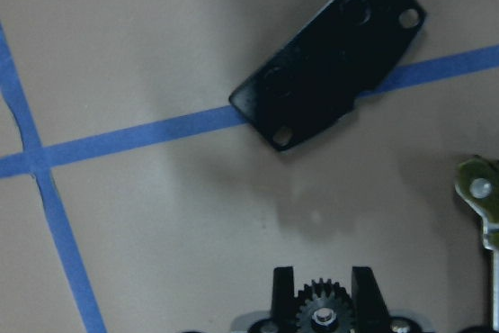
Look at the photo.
Q1. vertical distance from gripper axis to the bearing gear seen at (324,318) (gripper frame)?
A1. Down 0.6 centimeters.

